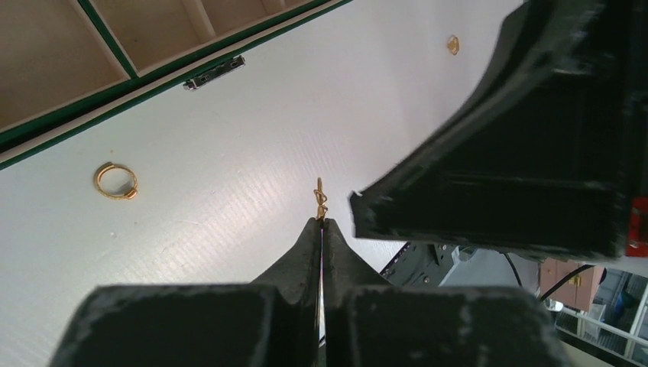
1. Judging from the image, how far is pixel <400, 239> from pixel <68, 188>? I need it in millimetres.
roughly 195 millimetres
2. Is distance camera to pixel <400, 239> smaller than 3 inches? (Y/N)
N
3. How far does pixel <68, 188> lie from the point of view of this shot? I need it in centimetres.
roughly 19.3 centimetres
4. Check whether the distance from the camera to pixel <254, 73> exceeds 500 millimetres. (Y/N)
N
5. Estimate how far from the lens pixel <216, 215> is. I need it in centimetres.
roughly 25.6 centimetres
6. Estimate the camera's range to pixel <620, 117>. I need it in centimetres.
roughly 10.1 centimetres
